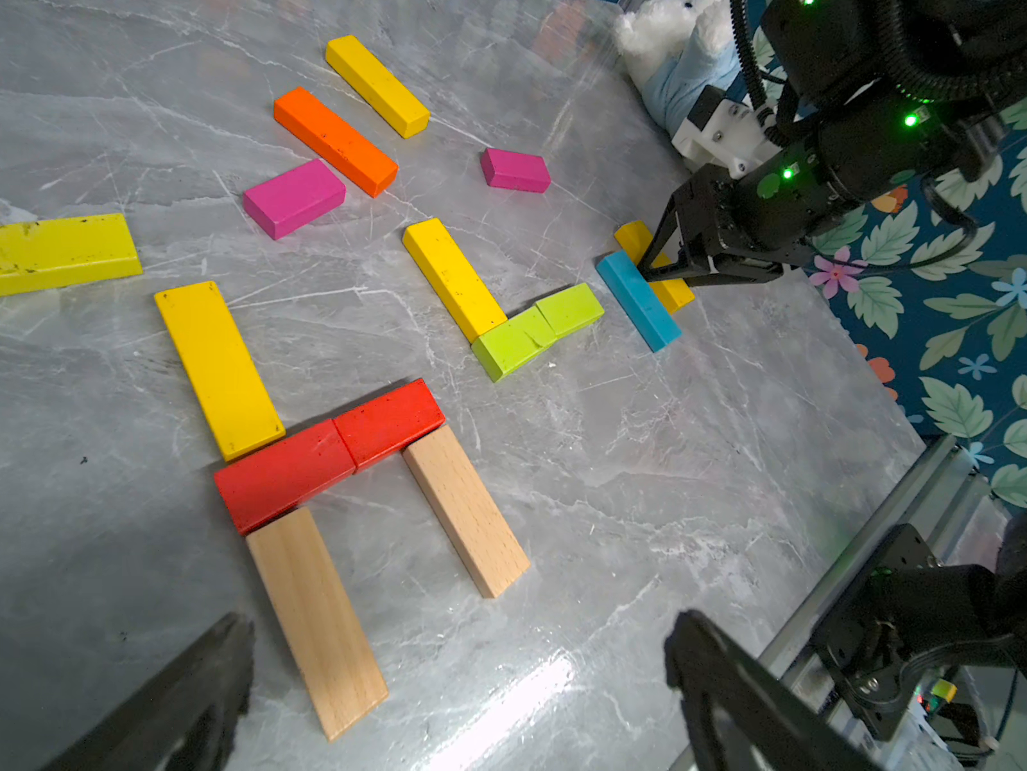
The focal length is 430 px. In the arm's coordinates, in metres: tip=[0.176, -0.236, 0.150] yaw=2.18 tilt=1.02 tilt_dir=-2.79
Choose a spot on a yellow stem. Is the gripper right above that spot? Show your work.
Yellow stem: at (220, 371)
Spot straight below the gripper: (365, 637)
Gap right in the image ≈ -0.087 m
Gap up in the image ≈ 0.112 m
Image right, in the arm's axes = (cos(yaw), sin(yaw)) = (cos(2.18), sin(2.18)) = (-0.572, 0.820)
Image up, in the arm's axes = (-sin(yaw), cos(yaw)) = (-0.820, -0.572)
Move = gap right × image right + gap up × image up = -0.087 × (-0.572, 0.820) + 0.112 × (-0.820, -0.572) = (-0.042, -0.135) m
New position = tip + move = (0.176, -0.236) + (-0.042, -0.135) = (0.134, -0.371) m
Length of the move = √((-0.042)² + (-0.135)²) = 0.141 m
Lined up (within 0.02 m)? 0.141 ≥ 0.02, so no
